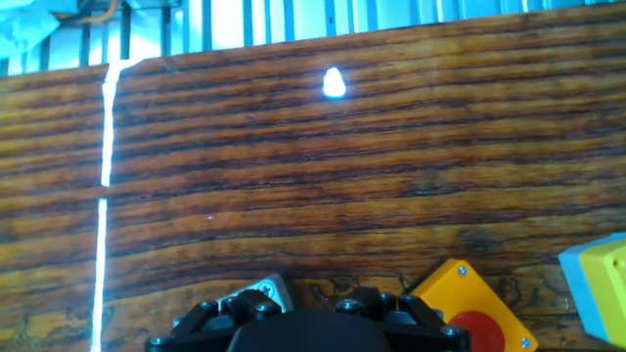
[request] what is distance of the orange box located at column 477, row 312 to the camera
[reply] 12 inches.
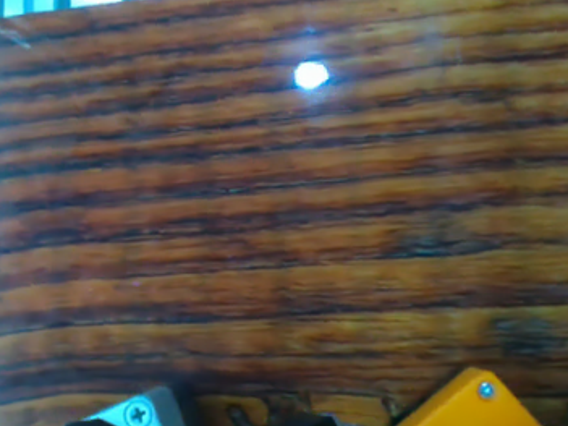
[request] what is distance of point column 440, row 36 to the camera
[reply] 16 inches.
